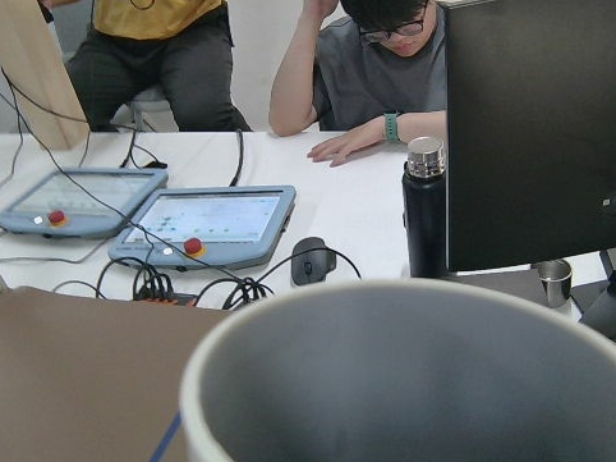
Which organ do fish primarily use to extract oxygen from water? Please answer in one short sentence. Fish primarily use their gills to extract oxygen from water.
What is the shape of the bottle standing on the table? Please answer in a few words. Tall and cylindrical
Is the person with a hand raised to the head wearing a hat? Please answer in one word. No
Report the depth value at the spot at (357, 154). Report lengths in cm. ~125.6 centimetres
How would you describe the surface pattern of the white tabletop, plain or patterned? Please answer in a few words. Plain, without a pattern
